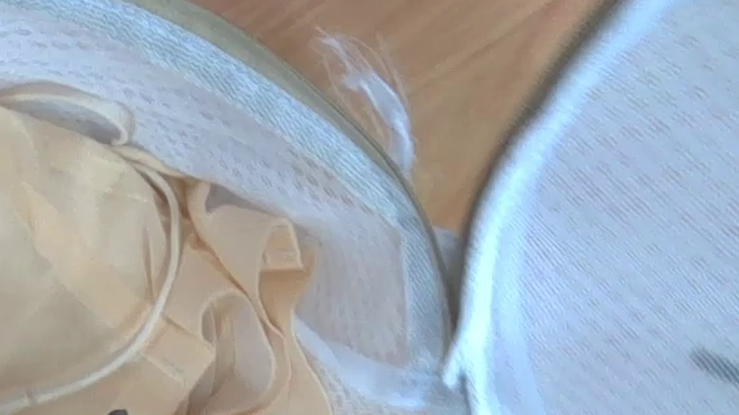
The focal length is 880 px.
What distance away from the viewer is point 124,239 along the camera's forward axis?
24.0 cm

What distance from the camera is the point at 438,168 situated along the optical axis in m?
0.31

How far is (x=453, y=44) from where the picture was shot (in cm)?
31.0

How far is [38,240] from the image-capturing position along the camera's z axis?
0.755 ft

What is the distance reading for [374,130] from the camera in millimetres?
301

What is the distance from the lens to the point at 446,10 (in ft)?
1.01

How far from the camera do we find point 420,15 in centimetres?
30.4

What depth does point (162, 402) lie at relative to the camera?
0.795 feet

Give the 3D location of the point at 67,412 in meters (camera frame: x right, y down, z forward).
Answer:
(-0.086, 0.058, 0.237)

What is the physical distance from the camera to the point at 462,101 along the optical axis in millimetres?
313
